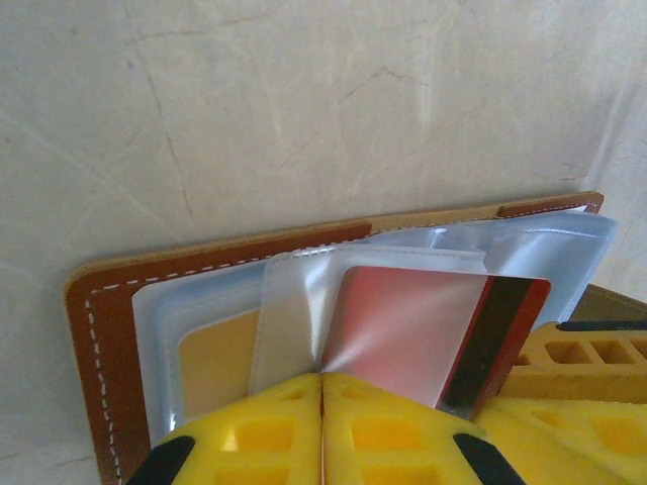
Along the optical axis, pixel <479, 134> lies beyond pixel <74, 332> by 33 millimetres.
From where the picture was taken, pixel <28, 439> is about 70 millimetres away.
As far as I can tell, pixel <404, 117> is 81 millimetres from the camera.
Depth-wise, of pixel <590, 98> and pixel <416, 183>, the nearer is pixel <416, 183>.
